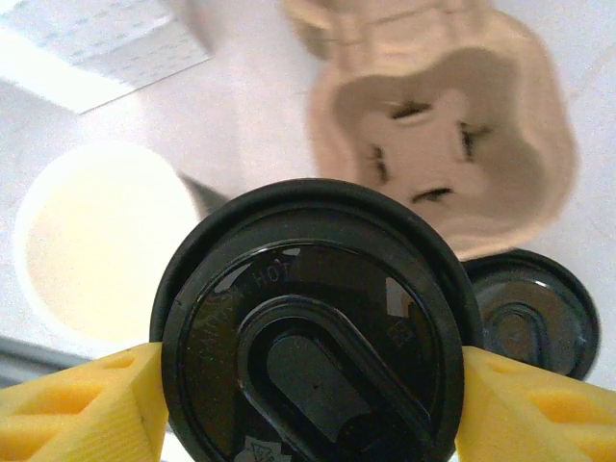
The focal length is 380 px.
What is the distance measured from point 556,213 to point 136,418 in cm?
16.6

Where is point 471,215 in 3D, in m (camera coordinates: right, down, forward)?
(0.073, -0.007, 0.167)

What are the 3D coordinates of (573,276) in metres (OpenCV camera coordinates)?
(0.137, 0.023, 0.191)

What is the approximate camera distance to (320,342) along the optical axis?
8.1cm

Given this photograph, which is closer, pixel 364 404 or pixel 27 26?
pixel 364 404

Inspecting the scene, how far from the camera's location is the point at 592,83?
224 millimetres

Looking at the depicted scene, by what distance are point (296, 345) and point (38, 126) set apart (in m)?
0.308

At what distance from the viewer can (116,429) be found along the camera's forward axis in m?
0.067

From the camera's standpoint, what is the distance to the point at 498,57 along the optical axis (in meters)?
0.164

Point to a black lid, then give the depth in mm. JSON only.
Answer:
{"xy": [308, 318], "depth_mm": 81}

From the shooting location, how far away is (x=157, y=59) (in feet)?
0.797

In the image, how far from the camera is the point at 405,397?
8.1cm

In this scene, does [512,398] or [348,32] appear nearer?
[512,398]

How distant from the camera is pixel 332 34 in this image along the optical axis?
0.171 m

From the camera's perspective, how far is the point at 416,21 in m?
0.163

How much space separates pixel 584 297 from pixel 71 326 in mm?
246

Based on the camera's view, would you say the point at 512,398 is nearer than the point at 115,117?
Yes

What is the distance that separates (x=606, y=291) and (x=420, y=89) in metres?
0.167
